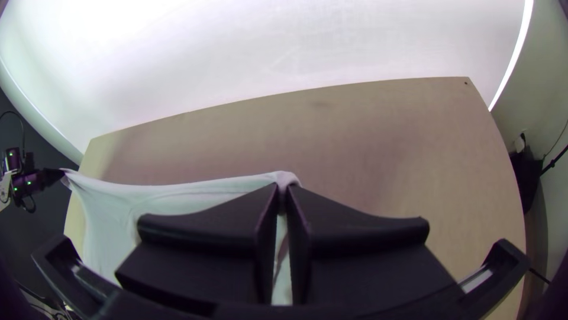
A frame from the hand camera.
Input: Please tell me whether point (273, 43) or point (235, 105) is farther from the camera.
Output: Point (235, 105), it's more distant.
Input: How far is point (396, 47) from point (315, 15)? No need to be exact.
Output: It's about 154 millimeters.
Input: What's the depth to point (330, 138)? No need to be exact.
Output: Roughly 277 millimeters from the viewpoint.
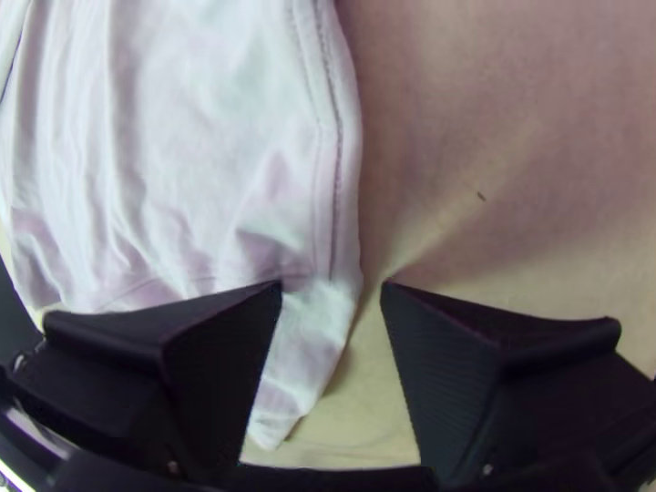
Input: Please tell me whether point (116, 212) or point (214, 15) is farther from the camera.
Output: Point (116, 212), it's more distant.
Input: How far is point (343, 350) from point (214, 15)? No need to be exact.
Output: It's about 149 millimeters.
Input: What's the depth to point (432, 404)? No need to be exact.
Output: Roughly 71 millimeters from the viewpoint.
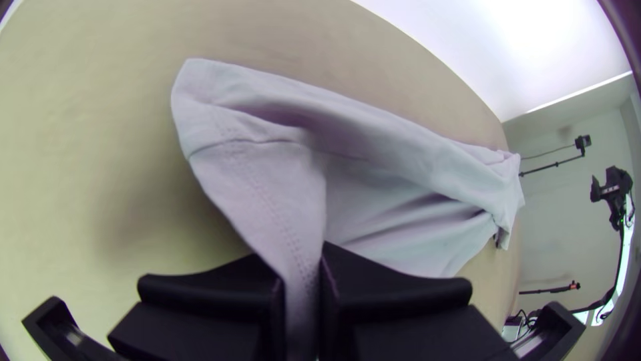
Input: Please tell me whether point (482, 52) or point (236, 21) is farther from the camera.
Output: Point (482, 52), it's more distant.
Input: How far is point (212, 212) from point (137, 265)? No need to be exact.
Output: It's about 46 millimeters.
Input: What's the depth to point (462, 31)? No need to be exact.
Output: Roughly 277 millimeters from the viewpoint.
